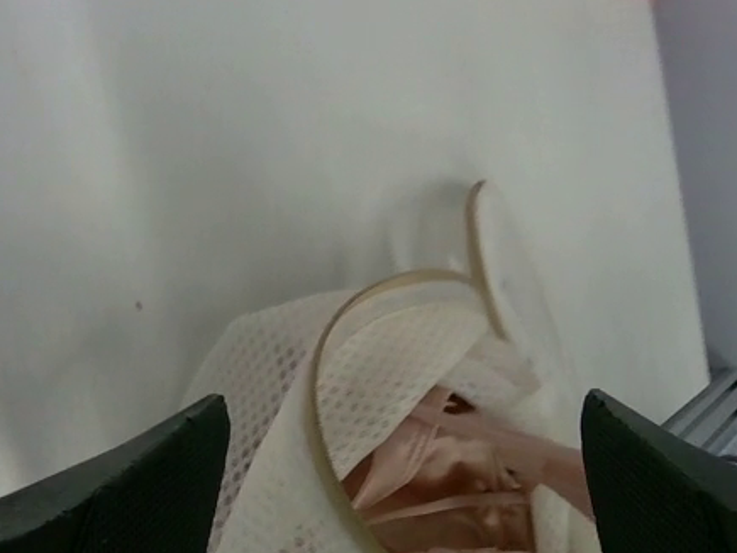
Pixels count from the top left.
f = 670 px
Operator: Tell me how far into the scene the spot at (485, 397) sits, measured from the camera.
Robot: 236 millimeters
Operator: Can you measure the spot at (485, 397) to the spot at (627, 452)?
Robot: 124 millimeters
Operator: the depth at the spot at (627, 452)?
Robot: 113 millimeters
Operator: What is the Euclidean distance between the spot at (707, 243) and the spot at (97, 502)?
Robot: 733 millimeters
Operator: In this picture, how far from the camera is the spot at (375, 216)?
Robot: 359 millimeters
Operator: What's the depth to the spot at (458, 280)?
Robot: 258 millimeters
